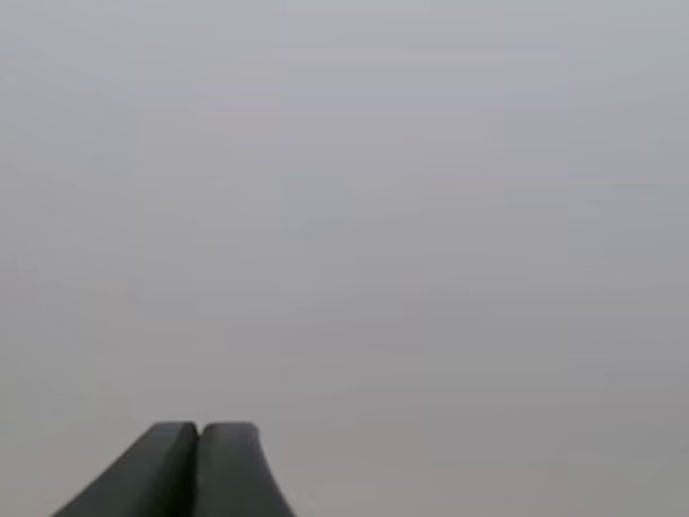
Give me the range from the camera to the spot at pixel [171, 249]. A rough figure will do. about 45 centimeters
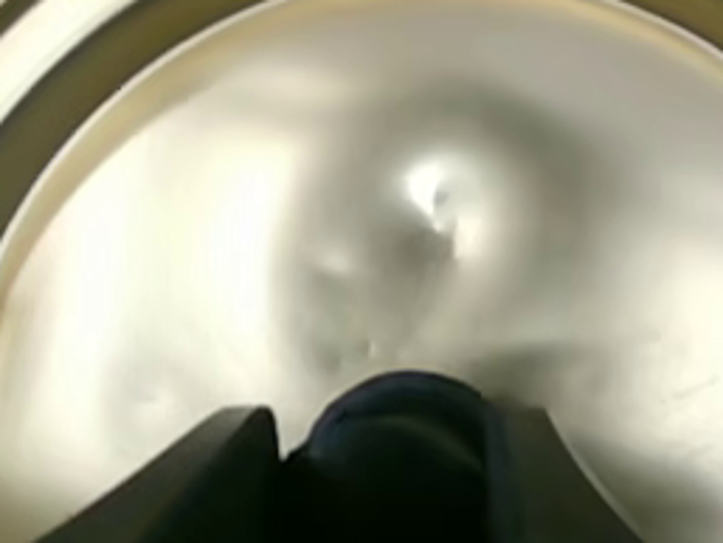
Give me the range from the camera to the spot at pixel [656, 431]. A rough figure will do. about 15 centimeters
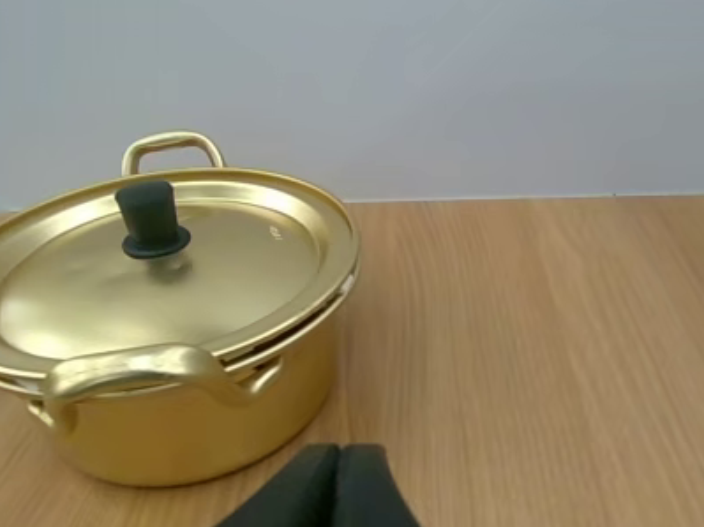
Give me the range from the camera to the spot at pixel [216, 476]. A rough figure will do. about 28 centimeters
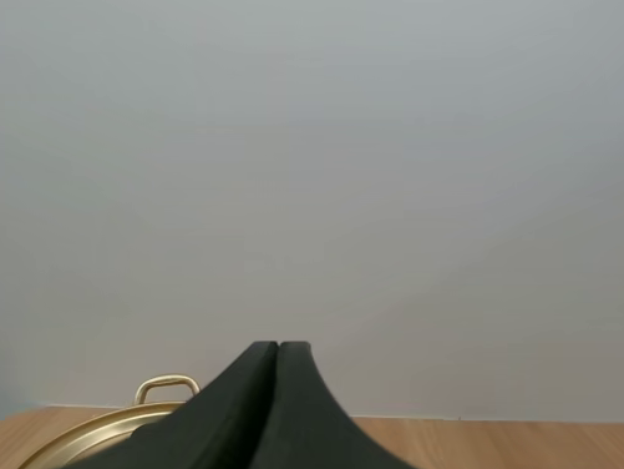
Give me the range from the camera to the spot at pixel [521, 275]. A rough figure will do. about 47 centimeters
